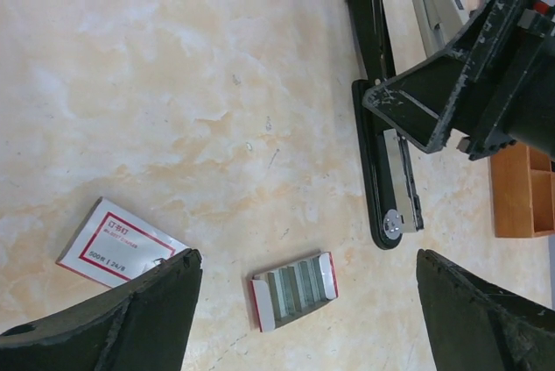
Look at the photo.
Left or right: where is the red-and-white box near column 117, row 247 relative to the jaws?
left
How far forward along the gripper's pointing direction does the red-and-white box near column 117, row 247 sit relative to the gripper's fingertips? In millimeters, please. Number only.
30
